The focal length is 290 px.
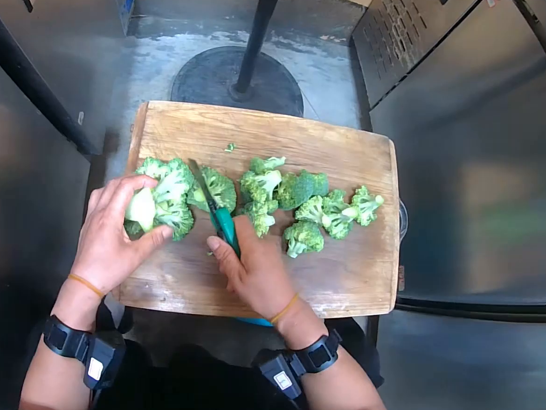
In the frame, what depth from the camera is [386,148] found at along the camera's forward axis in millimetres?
541

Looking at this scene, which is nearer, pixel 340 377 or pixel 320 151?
pixel 340 377

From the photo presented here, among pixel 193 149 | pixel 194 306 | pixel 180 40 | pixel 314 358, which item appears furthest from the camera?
pixel 180 40

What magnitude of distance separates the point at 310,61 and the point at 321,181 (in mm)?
760

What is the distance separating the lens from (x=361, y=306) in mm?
465

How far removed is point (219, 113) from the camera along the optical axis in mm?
455

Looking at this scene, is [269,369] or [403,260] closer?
[269,369]

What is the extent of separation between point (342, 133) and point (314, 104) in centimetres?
51.0

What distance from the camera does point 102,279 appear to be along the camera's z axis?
237 mm

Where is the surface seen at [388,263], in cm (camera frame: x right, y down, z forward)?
(21.8, 10.7, 49.7)

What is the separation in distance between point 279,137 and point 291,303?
0.28m

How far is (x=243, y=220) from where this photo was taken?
0.32 metres

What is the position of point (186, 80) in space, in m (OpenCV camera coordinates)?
(-0.258, -0.393, 0.811)

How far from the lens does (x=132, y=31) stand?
80.2cm

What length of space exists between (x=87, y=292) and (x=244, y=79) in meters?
0.69

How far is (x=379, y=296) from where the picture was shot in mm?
478

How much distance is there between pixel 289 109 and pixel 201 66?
1.031ft

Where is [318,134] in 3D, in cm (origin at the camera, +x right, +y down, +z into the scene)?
(8.4, -12.4, 50.4)

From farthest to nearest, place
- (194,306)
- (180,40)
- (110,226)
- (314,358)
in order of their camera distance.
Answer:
1. (180,40)
2. (194,306)
3. (314,358)
4. (110,226)

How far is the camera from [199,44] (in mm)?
883

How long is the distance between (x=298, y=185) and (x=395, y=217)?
232 millimetres

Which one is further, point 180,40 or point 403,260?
point 180,40

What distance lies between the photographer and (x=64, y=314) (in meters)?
0.21
